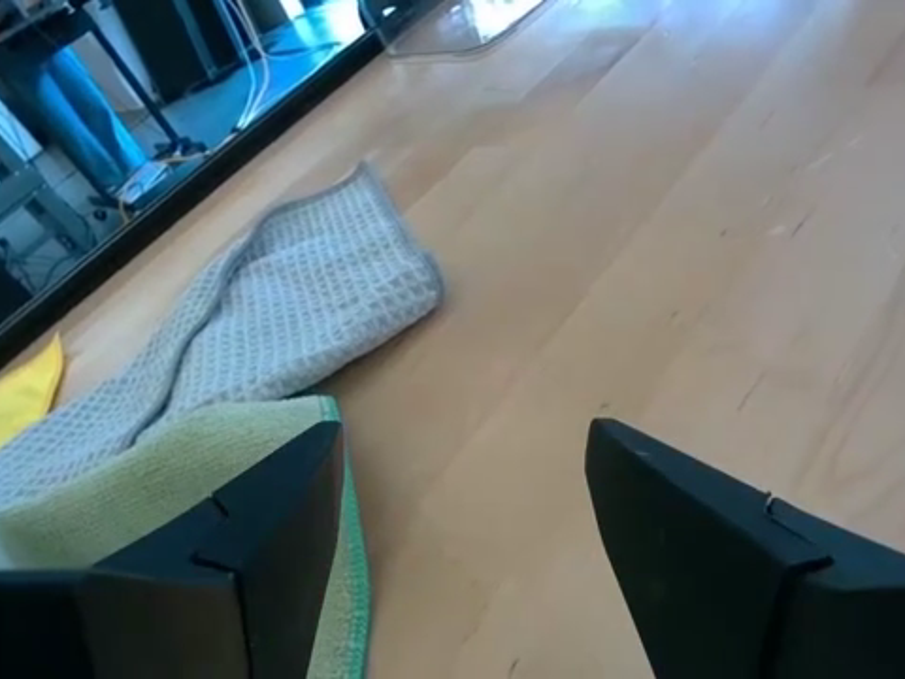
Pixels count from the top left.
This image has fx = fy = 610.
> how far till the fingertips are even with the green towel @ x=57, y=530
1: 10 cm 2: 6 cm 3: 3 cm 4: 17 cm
1
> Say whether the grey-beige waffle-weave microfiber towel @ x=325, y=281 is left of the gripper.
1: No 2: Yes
2
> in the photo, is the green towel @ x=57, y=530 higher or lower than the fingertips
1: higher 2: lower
2
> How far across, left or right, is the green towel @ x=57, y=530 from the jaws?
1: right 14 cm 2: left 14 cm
2
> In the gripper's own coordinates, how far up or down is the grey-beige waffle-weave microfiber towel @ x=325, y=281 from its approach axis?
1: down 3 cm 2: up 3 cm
1
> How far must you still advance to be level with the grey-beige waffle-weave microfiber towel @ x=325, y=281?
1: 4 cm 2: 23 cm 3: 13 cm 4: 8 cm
2
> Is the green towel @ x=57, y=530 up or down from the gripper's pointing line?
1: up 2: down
2
